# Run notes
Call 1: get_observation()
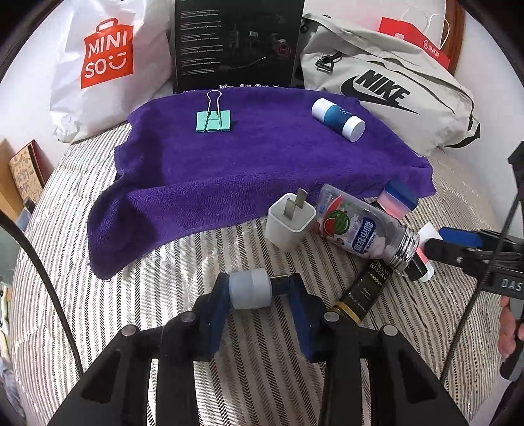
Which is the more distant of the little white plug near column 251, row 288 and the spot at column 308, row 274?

the spot at column 308, row 274

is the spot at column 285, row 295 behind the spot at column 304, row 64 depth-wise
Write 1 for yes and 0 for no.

0

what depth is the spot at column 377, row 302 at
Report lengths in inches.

about 4.8 inches

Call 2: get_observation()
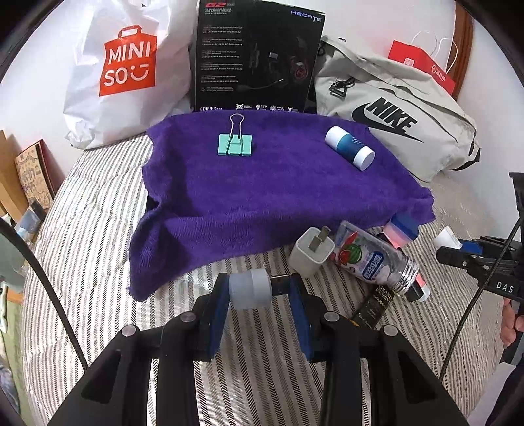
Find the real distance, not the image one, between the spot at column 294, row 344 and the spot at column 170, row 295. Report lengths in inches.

about 3.9 inches

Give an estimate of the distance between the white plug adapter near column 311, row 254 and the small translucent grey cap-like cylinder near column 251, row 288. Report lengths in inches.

about 2.3 inches

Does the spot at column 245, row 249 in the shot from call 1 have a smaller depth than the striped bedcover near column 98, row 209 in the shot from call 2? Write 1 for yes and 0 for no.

1

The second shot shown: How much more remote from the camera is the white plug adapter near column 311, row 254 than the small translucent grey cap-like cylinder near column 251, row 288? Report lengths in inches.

about 1.5 inches

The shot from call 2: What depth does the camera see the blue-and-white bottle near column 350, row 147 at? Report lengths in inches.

about 9.9 inches

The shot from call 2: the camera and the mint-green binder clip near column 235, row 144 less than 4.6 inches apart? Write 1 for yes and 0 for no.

0

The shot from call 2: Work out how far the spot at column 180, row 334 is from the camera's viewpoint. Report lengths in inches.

about 2.5 inches

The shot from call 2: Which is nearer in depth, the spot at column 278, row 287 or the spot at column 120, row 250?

the spot at column 278, row 287

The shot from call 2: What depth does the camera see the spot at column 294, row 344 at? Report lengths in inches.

about 5.0 inches

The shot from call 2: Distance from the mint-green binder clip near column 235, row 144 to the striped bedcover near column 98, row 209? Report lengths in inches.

about 7.3 inches

